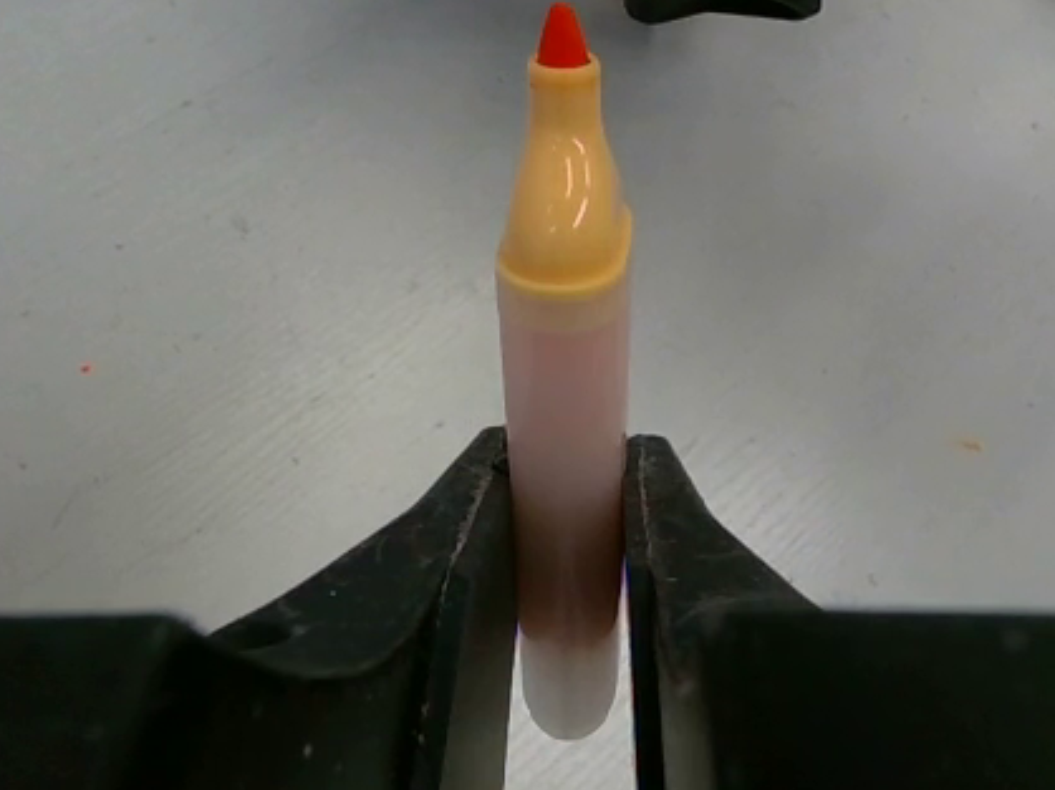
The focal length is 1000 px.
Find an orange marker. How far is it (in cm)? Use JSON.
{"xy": [566, 241], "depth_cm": 10.3}
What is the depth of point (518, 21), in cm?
34.0
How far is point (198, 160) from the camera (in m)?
0.296
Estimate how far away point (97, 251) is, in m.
0.282
